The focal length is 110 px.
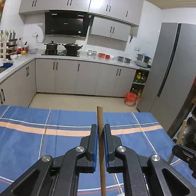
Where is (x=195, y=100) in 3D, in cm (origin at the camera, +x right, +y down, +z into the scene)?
(125.4, 3.1, 100.1)

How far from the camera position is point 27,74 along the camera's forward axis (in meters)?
1.372

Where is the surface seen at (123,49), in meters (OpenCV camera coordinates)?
(0.587, -1.138, 2.366)

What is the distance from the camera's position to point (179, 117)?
3.906ft

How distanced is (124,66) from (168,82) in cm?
95.3

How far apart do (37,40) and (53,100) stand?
1.394m

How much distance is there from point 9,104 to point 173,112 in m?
1.994

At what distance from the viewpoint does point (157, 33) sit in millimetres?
2245

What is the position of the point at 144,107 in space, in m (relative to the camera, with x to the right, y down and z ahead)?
(0.841, 0.174, 1.856)

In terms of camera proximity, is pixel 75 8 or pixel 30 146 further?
pixel 75 8

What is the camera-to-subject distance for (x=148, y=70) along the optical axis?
2148 mm

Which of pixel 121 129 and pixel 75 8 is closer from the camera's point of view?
pixel 121 129

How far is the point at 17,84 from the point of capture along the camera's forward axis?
3.545 feet

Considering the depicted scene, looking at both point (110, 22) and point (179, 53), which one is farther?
point (110, 22)

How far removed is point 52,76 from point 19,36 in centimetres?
125.5

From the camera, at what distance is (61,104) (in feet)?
6.000

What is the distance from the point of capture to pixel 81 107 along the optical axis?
6.067ft

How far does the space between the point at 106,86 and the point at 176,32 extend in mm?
1644

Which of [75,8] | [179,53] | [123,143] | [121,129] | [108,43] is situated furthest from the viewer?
[108,43]

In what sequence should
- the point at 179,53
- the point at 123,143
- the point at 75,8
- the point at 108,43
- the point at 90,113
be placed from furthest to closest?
the point at 108,43 > the point at 75,8 > the point at 179,53 > the point at 90,113 > the point at 123,143

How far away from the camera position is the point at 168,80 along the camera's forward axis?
4.344 ft

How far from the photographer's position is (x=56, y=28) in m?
1.732

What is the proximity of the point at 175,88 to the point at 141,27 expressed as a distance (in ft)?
6.079
